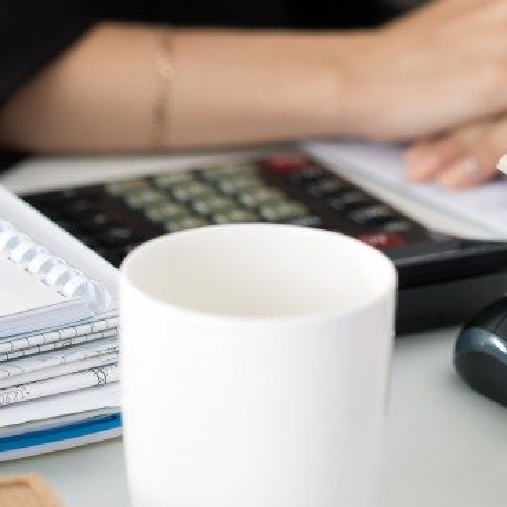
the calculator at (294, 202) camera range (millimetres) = 1031
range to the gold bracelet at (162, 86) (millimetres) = 1147
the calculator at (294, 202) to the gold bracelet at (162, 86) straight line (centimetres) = 14.6
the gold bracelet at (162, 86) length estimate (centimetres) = 6.1
